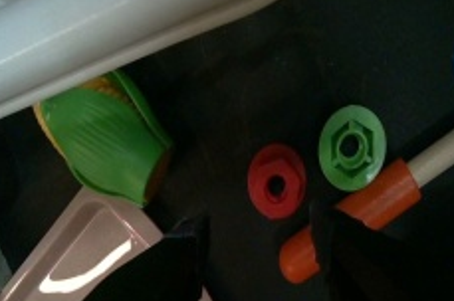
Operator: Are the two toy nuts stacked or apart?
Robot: Apart, side by side
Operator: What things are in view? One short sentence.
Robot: There is a red toy nut, a green toy nut, a toy corn cob, an orange-ended tool with a pale shaft, a pale pinkish tray-like item and a white object at the top left.
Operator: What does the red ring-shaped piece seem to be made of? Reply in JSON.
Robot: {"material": "plastic"}
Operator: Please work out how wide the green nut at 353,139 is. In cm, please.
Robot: I'd put it at 3.4 cm.
